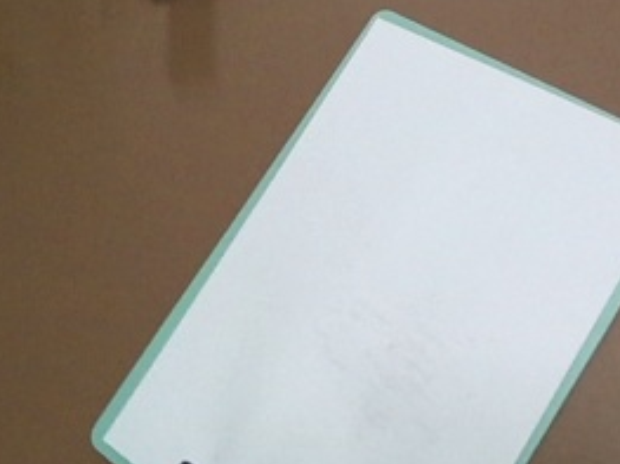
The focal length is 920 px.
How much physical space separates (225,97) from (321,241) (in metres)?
0.126

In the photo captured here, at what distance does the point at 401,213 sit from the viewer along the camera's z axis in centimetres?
51.3

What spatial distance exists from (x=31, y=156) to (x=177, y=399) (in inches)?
8.27

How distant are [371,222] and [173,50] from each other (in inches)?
7.77

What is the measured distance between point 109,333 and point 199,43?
0.195 meters

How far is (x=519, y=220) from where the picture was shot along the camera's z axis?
484 millimetres

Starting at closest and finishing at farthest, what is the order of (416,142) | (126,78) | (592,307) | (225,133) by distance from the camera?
(592,307)
(416,142)
(225,133)
(126,78)

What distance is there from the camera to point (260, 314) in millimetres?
530

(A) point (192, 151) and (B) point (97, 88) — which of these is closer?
(A) point (192, 151)

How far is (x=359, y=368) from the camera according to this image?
496 millimetres

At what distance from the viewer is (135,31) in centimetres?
63.8

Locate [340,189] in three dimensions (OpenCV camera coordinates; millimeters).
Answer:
(19, -25, 534)

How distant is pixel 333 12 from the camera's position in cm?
57.7

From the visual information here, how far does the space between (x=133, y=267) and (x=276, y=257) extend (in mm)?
97

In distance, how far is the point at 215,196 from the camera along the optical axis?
56.9 centimetres

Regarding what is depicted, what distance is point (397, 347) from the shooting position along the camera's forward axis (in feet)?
1.609

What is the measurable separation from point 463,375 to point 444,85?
170mm

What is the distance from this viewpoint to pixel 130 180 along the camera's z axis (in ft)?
1.965

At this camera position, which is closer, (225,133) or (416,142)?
(416,142)

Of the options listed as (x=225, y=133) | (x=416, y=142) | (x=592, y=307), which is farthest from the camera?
(x=225, y=133)

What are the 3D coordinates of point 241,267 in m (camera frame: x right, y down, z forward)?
(-0.038, 0.020, 0.545)

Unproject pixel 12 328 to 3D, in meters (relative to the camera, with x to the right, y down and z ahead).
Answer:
(-0.182, 0.059, 0.600)
